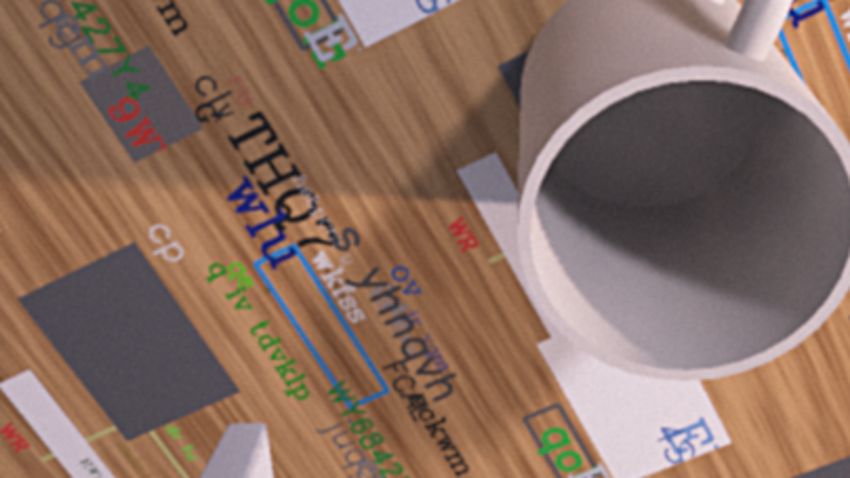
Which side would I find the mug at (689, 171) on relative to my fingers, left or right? Right
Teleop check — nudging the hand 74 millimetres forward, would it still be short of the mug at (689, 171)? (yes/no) Yes
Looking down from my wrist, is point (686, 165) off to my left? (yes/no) No
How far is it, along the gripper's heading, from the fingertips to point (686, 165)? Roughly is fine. Roughly 0.17 metres
